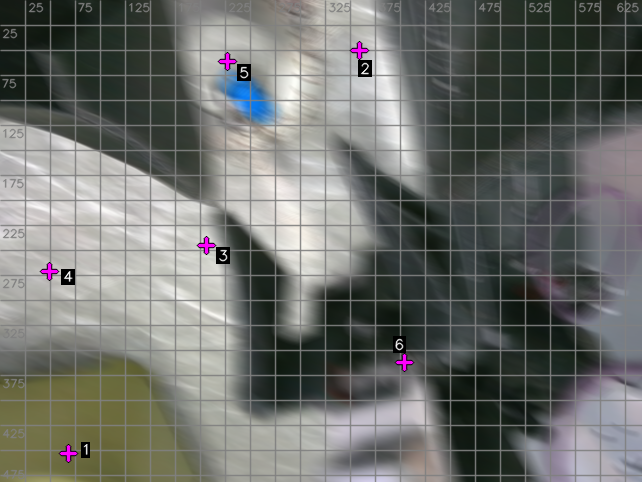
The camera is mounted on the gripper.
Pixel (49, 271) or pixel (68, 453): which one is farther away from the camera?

Pixel (49, 271).

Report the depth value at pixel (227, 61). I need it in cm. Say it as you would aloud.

Thirty-four centimetres.

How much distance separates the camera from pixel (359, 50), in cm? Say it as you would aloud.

Thirty-five centimetres.

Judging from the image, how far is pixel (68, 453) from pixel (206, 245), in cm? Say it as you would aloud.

Twenty-four centimetres.

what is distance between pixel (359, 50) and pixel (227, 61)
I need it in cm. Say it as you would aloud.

Twelve centimetres.

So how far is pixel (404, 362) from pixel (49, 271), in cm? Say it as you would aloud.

Forty-one centimetres.

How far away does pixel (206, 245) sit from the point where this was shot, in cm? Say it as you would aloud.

Forty-three centimetres.

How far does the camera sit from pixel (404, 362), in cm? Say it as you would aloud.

Twenty centimetres.

